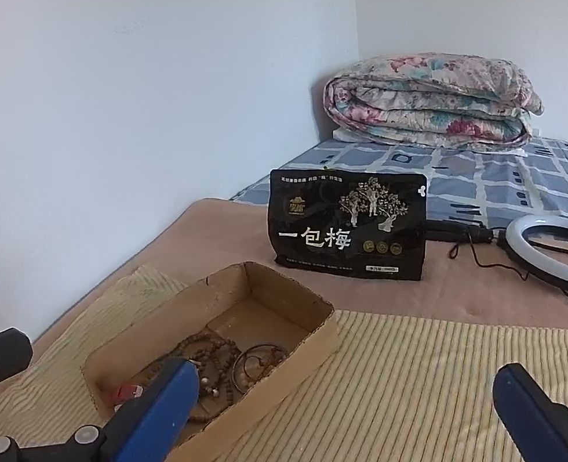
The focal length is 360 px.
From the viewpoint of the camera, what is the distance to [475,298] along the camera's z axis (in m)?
0.43

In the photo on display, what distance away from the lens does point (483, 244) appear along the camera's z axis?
539mm

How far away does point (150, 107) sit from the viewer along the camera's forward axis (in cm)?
65.9

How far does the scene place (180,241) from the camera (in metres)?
0.68

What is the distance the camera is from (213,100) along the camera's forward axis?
2.662 ft

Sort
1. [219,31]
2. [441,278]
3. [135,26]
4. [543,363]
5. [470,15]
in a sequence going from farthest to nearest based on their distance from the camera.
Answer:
1. [470,15]
2. [219,31]
3. [135,26]
4. [441,278]
5. [543,363]

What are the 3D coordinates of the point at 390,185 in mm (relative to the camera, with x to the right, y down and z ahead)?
(142, -63, 466)

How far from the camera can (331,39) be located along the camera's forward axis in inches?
49.90

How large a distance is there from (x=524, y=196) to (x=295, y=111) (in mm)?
746

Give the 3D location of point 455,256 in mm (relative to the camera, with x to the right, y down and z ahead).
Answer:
(271, 38, 519)

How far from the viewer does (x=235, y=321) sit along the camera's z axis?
0.45 metres

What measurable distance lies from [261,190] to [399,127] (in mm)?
548

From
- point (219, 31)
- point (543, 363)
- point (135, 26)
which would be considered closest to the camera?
point (543, 363)

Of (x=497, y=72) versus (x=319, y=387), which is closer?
(x=319, y=387)

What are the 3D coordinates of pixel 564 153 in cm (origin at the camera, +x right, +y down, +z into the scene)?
(103.8, -32.2, 102.5)

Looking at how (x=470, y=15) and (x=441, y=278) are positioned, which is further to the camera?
(x=470, y=15)

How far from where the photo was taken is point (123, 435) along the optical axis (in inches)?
2.79

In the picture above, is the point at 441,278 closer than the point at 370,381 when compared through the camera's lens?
No

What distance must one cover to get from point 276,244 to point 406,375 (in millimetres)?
289

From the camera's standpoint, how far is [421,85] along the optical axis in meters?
1.03

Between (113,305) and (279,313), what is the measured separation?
0.28m

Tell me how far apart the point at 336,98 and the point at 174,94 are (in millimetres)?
649

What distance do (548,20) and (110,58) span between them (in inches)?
62.64
